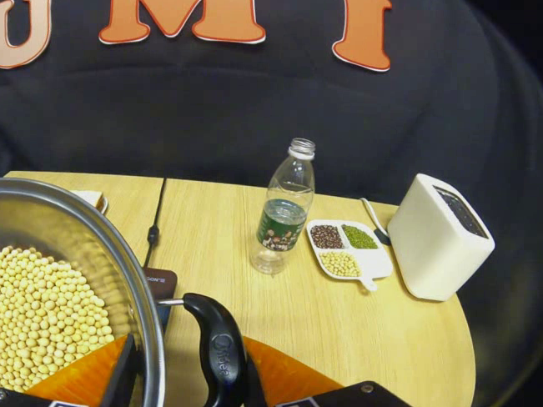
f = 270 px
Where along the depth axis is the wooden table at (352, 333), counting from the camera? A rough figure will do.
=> approximately 33 cm
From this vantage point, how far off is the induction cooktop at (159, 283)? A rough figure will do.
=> approximately 28 cm
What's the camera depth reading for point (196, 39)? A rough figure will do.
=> approximately 44 cm
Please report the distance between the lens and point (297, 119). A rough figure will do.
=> approximately 61 cm
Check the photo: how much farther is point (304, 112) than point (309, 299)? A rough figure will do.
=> approximately 24 cm
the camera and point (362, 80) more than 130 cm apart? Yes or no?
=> no
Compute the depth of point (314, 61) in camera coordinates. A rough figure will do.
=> approximately 53 cm
